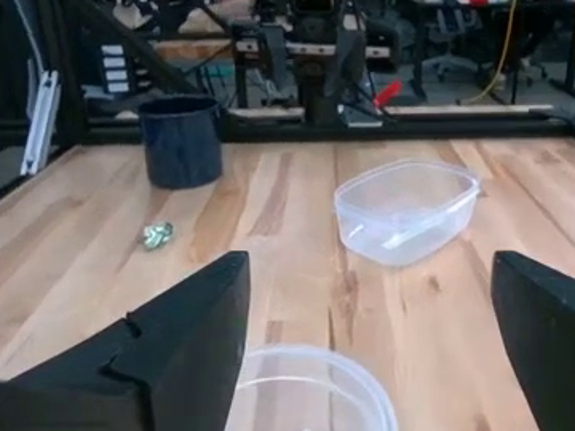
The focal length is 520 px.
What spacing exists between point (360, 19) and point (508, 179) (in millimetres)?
249

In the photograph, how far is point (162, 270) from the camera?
44.9 centimetres

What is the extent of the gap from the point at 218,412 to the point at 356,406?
0.18 m

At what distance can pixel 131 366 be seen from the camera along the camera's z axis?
0.06m

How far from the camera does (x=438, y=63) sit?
4.41m

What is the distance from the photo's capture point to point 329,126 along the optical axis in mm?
742

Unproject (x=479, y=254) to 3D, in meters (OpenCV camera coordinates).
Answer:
(0.168, 0.034, 0.443)

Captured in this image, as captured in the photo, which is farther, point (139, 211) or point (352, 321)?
point (139, 211)

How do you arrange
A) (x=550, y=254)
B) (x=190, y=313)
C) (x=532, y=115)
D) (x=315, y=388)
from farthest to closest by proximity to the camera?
(x=532, y=115) > (x=550, y=254) > (x=315, y=388) > (x=190, y=313)

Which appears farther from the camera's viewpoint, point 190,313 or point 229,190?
point 229,190

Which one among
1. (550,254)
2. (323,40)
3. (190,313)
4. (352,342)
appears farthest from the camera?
(323,40)

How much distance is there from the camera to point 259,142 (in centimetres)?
74.6

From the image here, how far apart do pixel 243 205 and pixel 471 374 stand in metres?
0.31

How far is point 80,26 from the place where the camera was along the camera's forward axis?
71.1cm

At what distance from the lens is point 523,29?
3.53 metres

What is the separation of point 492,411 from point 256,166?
1.428ft

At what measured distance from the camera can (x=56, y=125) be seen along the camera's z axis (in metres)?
0.75

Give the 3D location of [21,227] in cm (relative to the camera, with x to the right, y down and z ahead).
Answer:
(-26.0, 1.1, 53.5)

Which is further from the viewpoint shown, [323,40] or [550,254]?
[323,40]

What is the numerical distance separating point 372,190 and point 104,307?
256 mm

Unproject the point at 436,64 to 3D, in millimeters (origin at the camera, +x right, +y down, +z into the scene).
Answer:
(1314, -1327, 4420)

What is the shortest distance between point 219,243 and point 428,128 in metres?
0.39

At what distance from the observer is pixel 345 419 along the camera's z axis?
0.29 metres
